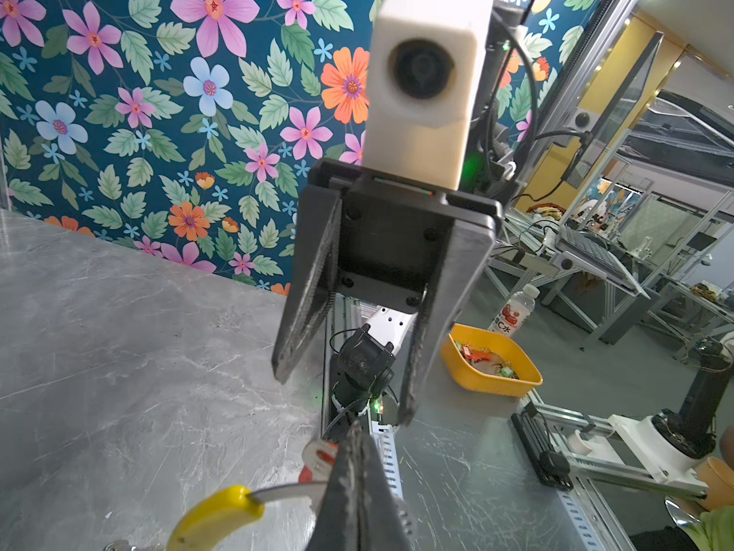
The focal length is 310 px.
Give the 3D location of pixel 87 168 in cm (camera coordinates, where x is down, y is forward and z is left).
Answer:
(-20.8, 62.6, 58.1)

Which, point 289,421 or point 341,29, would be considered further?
point 341,29

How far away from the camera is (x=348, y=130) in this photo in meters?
0.636

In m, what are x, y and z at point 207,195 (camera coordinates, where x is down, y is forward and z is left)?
(-0.164, 0.674, 0.354)

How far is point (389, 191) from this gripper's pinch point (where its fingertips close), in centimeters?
11.4

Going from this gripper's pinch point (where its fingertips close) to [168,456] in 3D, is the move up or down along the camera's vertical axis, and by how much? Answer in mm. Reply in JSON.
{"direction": "down", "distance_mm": 162}

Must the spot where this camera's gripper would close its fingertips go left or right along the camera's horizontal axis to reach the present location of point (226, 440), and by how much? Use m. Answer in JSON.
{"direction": "left", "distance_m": 0.195}

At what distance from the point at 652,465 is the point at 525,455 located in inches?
13.83

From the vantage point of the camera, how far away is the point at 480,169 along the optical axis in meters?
0.251

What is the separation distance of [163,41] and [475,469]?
90.6 cm

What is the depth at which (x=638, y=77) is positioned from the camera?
49.2cm

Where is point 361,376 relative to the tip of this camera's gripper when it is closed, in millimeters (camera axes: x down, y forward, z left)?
(95, 383, 7)

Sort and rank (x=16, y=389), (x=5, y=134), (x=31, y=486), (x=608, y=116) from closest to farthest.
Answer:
(x=31, y=486) → (x=16, y=389) → (x=608, y=116) → (x=5, y=134)

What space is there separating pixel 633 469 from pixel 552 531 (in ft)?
1.143

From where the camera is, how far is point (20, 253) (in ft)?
1.723

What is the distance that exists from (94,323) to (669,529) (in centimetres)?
123.0

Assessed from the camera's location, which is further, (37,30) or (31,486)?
(37,30)

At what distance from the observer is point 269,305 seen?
680 millimetres

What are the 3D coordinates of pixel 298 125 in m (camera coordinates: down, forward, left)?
(-0.284, 0.624, 0.140)

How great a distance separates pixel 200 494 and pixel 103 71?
0.684m

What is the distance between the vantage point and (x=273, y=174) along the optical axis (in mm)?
666

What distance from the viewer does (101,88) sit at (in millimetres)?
564

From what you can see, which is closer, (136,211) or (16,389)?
(16,389)

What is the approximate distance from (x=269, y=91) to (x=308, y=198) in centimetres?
55.2

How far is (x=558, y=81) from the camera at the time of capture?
61.6cm

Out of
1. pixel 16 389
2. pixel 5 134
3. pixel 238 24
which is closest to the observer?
pixel 16 389

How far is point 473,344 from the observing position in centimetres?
84.0
